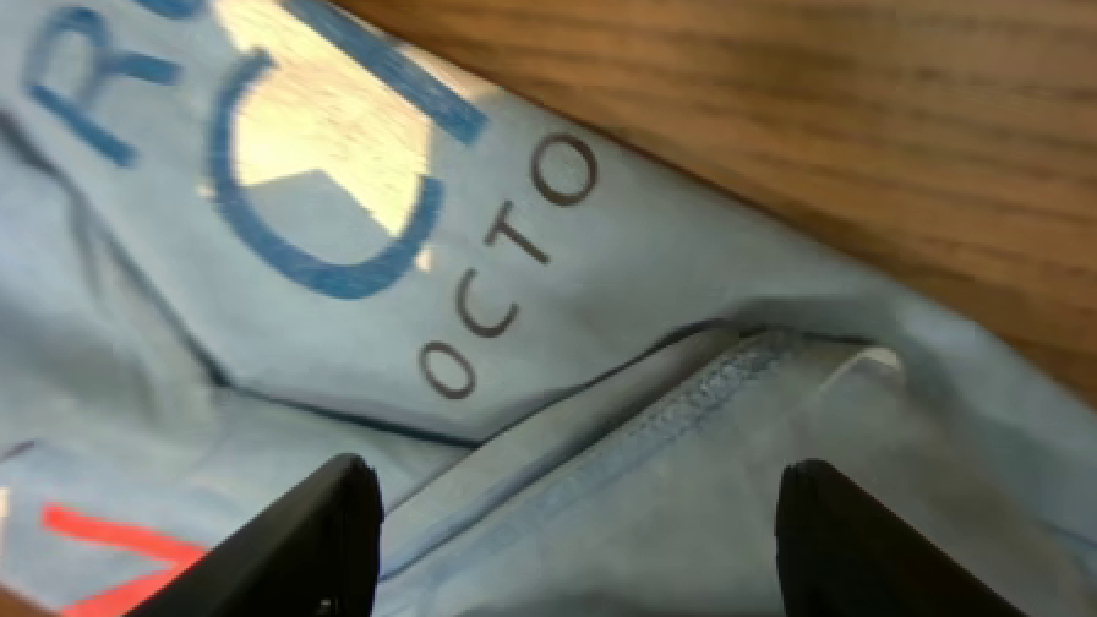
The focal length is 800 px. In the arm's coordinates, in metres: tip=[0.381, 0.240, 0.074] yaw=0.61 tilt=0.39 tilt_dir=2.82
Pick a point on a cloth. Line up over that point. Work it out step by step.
Cloth: pixel (209, 250)
Where the gripper would land: (653, 350)
Gap right in the picture ~ -0.101 m
Gap up in the picture ~ 0.014 m
Picture right, in the arm's axes = (cos(yaw), sin(yaw)) = (cos(0.61), sin(0.61)) = (0.820, 0.573)
Picture up, in the arm's axes = (-sin(yaw), cos(yaw)) = (-0.573, 0.820)
Move = gap right * picture right + gap up * picture up = -0.101 * (0.820, 0.573) + 0.014 * (-0.573, 0.820) = (-0.091, -0.046) m
New position = tip + move = (0.381, 0.240) + (-0.091, -0.046) = (0.290, 0.194) m
Distance to move = sqrt((-0.091)**2 + (-0.046)**2) = 0.102 m
Lined up already (within 0.02 m)? 0.102 >= 0.02, so no
